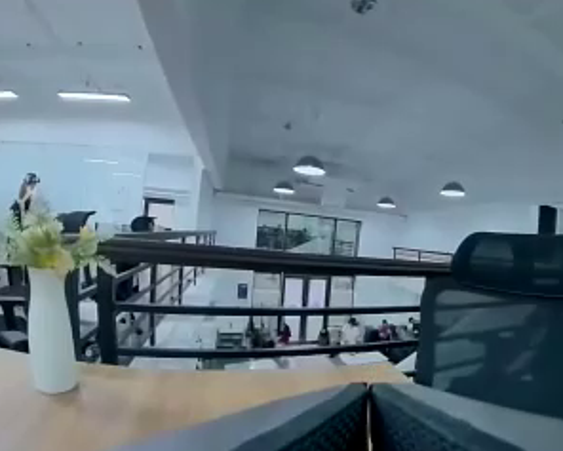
the depth at pixel (130, 40)? (Unit: m)
=> 3.29
Estimate how far from the lens pixel (404, 105) is. (Unit: m)
=> 3.94
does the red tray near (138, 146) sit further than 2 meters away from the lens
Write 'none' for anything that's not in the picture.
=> none
